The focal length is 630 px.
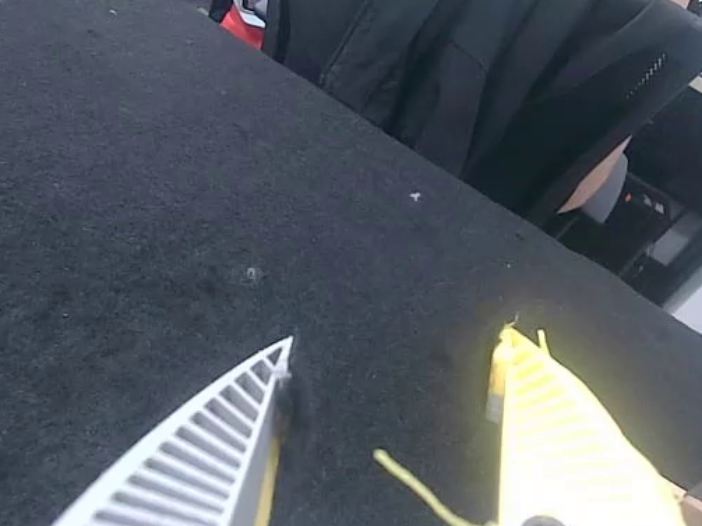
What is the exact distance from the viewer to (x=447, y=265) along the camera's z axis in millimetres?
373

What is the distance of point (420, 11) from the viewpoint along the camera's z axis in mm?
529

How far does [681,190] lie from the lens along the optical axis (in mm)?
1702

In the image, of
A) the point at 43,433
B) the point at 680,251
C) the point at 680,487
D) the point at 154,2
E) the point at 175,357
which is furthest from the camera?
the point at 680,251

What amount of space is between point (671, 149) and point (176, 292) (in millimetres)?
1705

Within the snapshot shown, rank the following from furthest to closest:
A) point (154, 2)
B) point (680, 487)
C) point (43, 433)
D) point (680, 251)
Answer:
point (680, 251) > point (154, 2) > point (680, 487) > point (43, 433)

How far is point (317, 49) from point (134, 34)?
0.226 meters

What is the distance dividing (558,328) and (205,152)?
0.228m

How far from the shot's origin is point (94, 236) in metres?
0.284

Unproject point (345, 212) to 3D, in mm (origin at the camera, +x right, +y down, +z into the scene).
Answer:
(-3, -30, 373)

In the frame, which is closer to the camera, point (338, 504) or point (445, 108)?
point (338, 504)

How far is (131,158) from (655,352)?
0.328 m

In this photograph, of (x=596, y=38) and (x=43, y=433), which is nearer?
(x=43, y=433)

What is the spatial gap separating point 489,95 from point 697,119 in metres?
1.338

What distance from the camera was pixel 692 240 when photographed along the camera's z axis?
1.742 m

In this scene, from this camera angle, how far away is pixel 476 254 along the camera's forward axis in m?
0.395

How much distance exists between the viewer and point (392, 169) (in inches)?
17.15

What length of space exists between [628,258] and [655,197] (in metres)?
0.176

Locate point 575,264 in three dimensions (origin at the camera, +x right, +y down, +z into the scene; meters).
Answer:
(0.155, 0.001, 0.436)

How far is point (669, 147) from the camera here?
1671 mm

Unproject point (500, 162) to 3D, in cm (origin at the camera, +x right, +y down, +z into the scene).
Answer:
(14.2, -9.5, 59.7)

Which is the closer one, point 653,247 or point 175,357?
point 175,357

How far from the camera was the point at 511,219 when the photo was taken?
446mm
